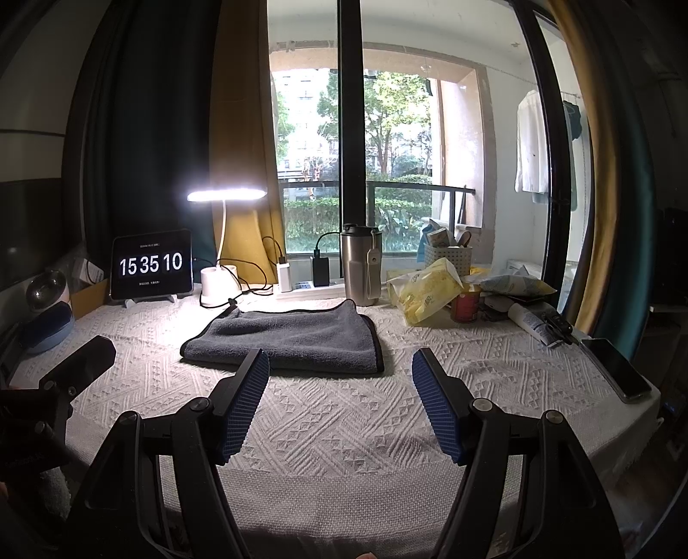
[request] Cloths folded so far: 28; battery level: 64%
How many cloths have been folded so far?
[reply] 28 cloths
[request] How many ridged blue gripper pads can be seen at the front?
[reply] There are two ridged blue pads.
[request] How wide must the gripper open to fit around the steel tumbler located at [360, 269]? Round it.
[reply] Approximately 8 cm
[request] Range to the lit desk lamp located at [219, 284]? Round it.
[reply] Approximately 58 cm
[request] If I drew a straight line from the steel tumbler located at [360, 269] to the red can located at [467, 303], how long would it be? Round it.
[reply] Approximately 22 cm
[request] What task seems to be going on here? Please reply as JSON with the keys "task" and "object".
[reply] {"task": "handling or folding a cloth on a table", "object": "dark grey cloth"}
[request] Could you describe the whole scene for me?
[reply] A table with a pale textured cloth stands in front of a large window with dark and mustard curtains, and greenery shows outside. A dark grey cloth lies in the middle, with a glowing lamp, a digital clock display, a metal tumbler, a yellow plastic bag and a phone around it. Two black gripper fingers with ridged blue pads reach in from the bottom.
